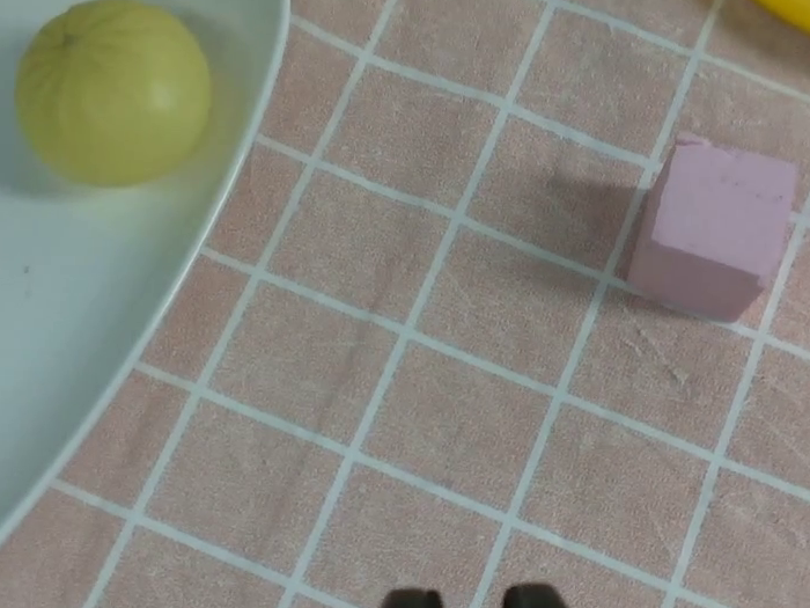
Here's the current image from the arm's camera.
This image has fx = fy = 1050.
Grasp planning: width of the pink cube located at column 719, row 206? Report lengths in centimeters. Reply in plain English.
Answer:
The true width of the pink cube located at column 719, row 206 is 3.7 centimeters.
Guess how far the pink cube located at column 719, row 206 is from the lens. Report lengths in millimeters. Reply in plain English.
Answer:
The range from the camera to the pink cube located at column 719, row 206 is 283 millimeters.
